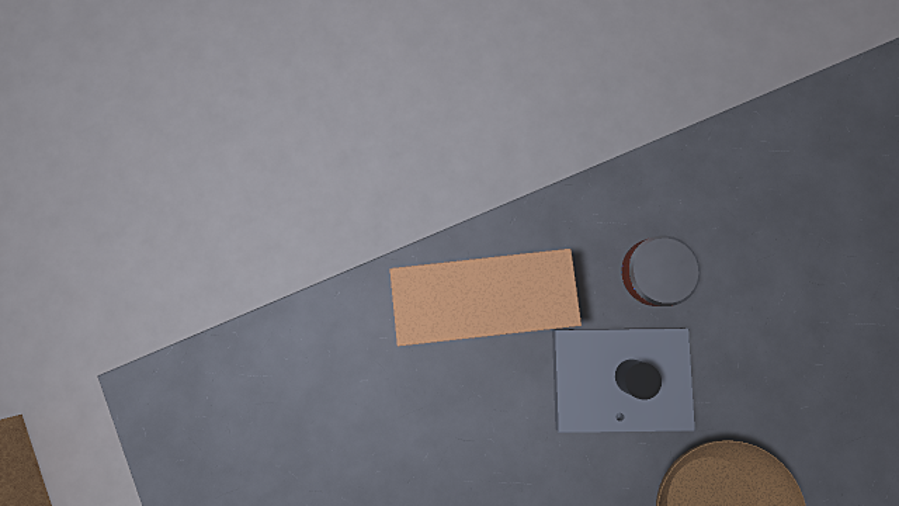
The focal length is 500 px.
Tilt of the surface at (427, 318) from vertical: 90°
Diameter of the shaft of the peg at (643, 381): 4.1 cm
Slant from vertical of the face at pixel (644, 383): 90°
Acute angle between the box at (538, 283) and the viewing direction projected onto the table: 84°
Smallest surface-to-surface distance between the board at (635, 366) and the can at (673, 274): 2.7 cm
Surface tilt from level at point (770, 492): 47°
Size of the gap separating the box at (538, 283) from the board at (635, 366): 0.6 cm
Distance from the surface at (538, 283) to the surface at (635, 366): 14.9 cm
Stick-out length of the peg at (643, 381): 3.6 cm
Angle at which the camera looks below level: 84°
